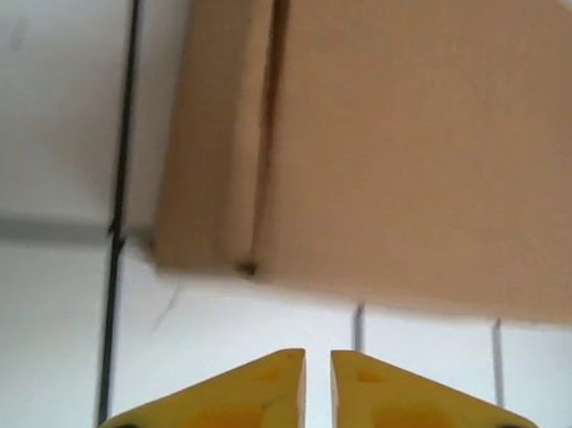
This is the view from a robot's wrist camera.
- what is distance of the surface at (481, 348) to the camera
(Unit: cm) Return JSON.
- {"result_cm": 25.1}
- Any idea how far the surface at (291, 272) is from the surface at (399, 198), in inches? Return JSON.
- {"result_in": 1.9}
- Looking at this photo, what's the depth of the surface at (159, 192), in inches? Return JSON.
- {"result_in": 6.4}
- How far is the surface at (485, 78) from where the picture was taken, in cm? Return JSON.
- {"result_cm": 19.1}
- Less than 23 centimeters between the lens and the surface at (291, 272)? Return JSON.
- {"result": true}
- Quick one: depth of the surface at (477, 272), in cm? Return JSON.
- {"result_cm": 17.6}
